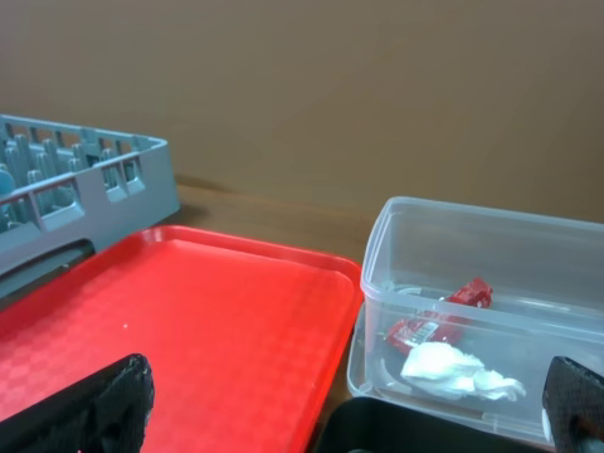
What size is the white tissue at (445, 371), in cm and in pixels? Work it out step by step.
Actual size ≈ 7.2 cm
Endpoints: (409, 354), (502, 398)
Size in pixels = √((502 − 409)² + (398 − 354)²) = 103 px
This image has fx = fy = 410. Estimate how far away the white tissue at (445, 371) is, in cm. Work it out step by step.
Depth = focal length × actual size / size in pixels = 410 × 7.2 / 103 = 28.7 cm
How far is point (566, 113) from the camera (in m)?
0.520
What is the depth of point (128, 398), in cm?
8.5
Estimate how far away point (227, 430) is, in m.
0.282
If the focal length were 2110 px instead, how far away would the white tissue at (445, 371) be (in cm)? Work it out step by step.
Depth = focal length × actual size / size in pixels = 2110 × 7.2 / 103 = 147.5 cm
